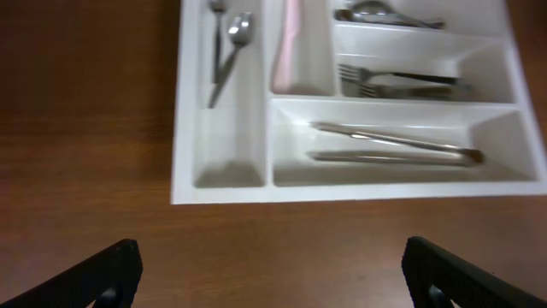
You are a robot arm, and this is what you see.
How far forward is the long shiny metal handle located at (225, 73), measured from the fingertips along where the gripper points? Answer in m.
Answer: 0.291 m.
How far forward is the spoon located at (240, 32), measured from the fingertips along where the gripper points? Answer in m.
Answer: 0.311 m.
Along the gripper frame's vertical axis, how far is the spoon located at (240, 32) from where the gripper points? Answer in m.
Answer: The up/down move of the end effector in its own frame that lines it up with the spoon located at (240, 32) is 0.056 m up.
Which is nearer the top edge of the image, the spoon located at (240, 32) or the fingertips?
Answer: The spoon located at (240, 32) is closer to the top edge than the fingertips.
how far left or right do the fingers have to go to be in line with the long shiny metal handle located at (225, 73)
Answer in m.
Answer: For the long shiny metal handle located at (225, 73): 0.063 m left.
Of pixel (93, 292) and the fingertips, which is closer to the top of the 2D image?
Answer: The fingertips are nearer the top of the 2D image than pixel (93, 292).
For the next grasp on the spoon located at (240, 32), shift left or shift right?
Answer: The answer is left.
